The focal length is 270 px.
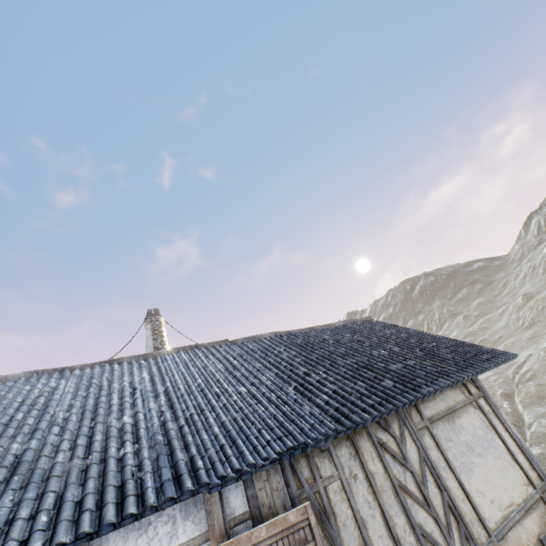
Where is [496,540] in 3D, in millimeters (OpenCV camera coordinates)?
(3601, 4317, 4406)

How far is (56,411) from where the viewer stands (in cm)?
455

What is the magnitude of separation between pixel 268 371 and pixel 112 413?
3.01 metres

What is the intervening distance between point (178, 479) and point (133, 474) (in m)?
0.55

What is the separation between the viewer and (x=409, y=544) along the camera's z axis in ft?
13.0

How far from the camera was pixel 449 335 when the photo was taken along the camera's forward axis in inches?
2721

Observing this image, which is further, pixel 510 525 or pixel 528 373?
pixel 528 373

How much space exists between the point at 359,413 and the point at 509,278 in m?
93.4

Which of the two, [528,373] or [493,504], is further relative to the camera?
[528,373]

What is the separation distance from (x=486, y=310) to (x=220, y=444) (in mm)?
82923

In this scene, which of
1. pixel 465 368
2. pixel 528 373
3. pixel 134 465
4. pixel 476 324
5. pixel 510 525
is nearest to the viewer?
pixel 134 465

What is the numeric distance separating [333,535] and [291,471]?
2.97 feet

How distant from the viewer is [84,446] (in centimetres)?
366

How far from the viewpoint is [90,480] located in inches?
120

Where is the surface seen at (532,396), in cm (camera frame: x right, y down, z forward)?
(2849, 1352, 2994)

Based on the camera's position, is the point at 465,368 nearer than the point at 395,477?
No

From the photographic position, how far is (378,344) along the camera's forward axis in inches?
303

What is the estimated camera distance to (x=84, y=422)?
414 cm

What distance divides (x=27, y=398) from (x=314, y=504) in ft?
16.8

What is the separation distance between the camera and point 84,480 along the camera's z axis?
3.12 m

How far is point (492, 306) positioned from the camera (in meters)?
66.9

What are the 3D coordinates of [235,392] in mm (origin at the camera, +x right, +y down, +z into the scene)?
(-703, 2219, 5055)

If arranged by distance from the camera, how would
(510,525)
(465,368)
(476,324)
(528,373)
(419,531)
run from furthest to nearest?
(476,324), (528,373), (465,368), (510,525), (419,531)
